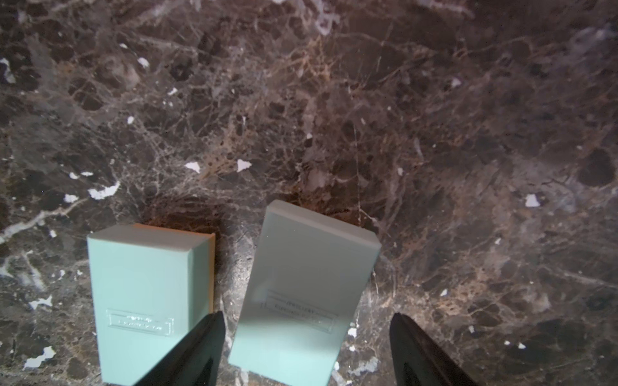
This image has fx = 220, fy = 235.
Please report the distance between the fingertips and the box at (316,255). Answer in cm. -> 2.8 cm
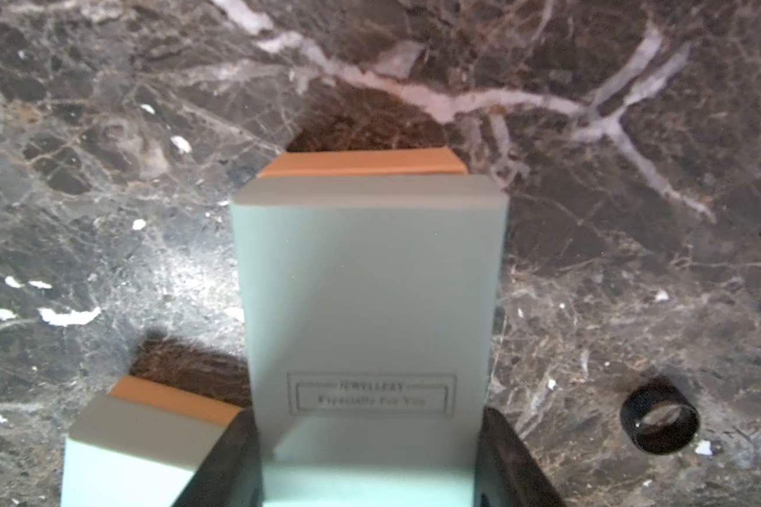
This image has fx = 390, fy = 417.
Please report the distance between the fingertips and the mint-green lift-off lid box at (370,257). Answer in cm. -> 4.6 cm
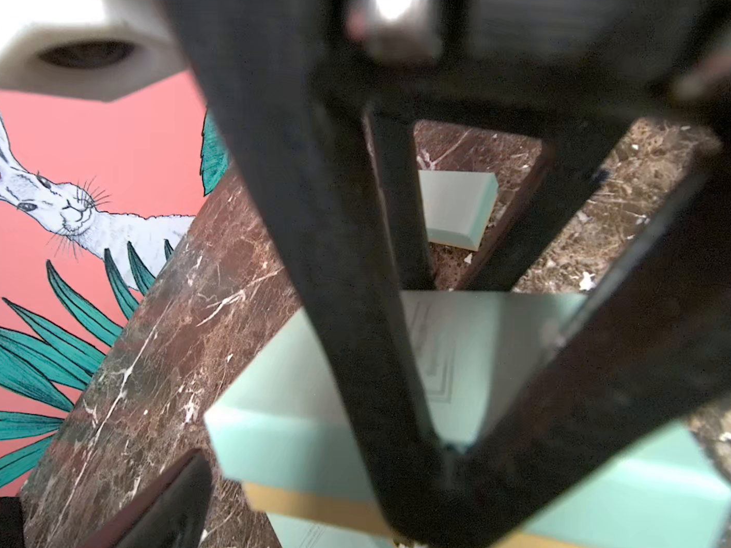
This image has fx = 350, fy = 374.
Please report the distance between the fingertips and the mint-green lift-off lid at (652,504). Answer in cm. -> 6.5 cm
